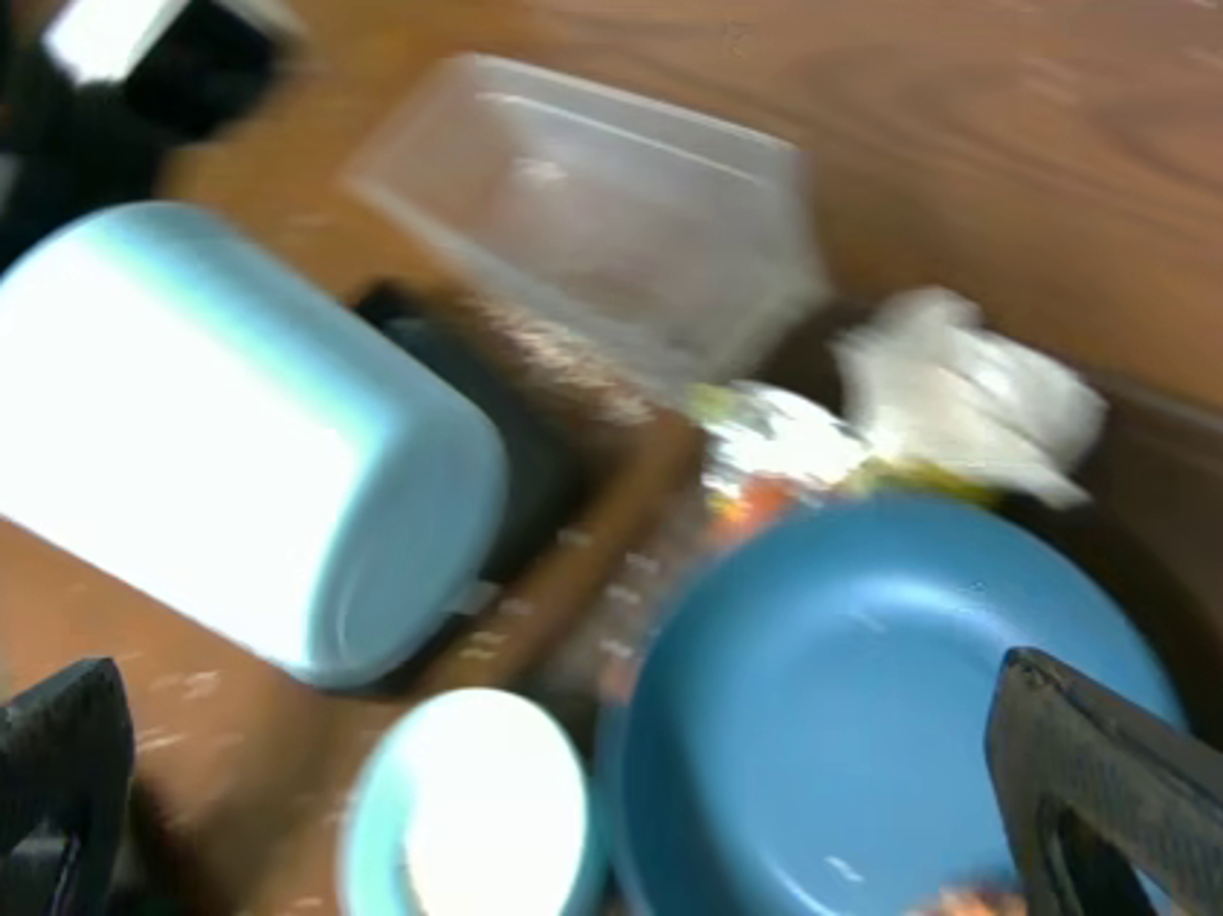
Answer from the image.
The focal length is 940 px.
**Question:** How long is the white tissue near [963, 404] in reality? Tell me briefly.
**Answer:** Roughly 5.0 in at its longest.

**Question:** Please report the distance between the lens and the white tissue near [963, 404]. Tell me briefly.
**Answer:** Somewhere near 16.4 in.

